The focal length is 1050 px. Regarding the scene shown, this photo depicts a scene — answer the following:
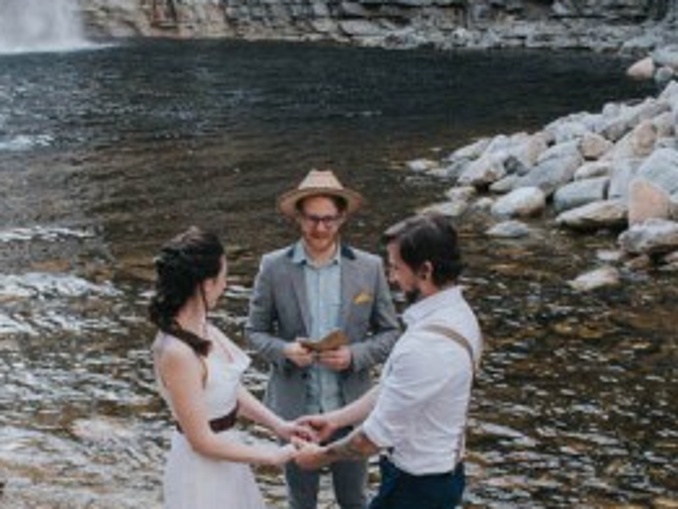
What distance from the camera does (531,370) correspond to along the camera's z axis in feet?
28.0

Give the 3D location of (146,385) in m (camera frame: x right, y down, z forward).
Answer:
(-1.53, 1.05, 8.32)

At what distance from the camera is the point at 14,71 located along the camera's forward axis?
3149 centimetres

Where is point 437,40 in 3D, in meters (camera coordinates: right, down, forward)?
(3.71, -8.01, 39.89)

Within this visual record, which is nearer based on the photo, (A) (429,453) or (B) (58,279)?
(A) (429,453)

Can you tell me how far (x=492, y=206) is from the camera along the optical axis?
1392cm

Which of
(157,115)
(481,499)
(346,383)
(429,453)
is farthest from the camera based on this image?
(157,115)

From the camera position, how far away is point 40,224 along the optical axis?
13.6 m

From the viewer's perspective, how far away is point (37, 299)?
34.5 feet

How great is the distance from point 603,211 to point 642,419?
210 inches

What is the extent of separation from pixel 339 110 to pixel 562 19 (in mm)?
19660

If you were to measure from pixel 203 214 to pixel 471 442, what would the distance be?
7521mm

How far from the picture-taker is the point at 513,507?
249 inches

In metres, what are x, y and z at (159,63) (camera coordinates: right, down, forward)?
(-5.58, -5.92, 33.13)

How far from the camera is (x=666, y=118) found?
1464 cm

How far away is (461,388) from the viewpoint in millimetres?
3737

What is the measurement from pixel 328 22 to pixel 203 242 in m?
39.8

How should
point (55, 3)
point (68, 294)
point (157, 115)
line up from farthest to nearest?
point (55, 3) → point (157, 115) → point (68, 294)

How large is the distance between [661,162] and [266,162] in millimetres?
6987

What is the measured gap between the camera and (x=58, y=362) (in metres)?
8.89

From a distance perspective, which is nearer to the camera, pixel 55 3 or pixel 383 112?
pixel 383 112

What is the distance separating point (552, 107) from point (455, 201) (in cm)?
910
